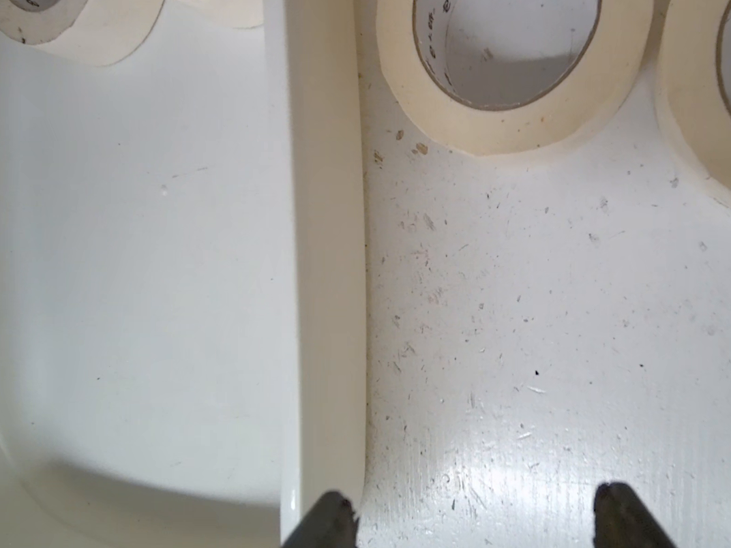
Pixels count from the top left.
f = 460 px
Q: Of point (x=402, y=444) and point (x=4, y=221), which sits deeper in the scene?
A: point (x=4, y=221)
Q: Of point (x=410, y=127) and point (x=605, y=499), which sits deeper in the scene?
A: point (x=410, y=127)
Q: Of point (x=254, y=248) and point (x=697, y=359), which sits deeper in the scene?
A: point (x=254, y=248)
